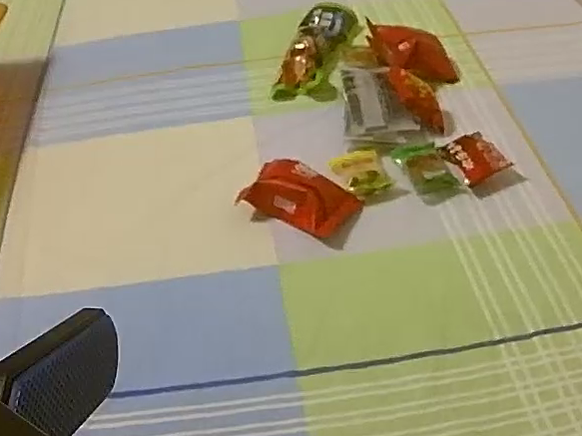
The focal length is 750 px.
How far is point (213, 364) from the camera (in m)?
0.352
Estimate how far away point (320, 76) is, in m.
0.540
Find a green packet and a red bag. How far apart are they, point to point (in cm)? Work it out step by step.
Green packet: at (325, 26), depth ≈ 58.1 cm
Red bag: at (288, 188), depth ≈ 42.4 cm
Difference in the image plane ≈ 11.7 cm
Depth difference = 58.1 − 42.4 = 15.7 cm
Distance = √(difference in the image plane² + depth difference²) = √(11.7² + 15.7²) = 19.6 cm
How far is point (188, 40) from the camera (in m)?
0.609
